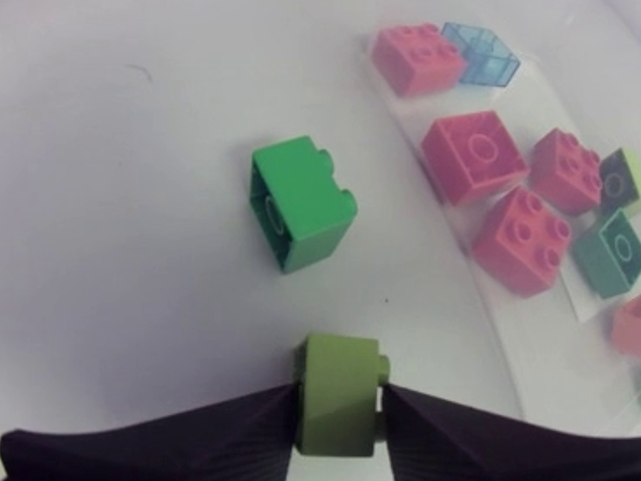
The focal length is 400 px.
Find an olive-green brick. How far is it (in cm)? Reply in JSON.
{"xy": [334, 395], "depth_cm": 9.5}
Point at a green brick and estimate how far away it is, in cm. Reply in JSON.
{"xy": [304, 204], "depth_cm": 10.8}
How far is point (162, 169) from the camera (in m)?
0.13
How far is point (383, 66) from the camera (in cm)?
16.4
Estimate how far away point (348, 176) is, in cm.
15.1
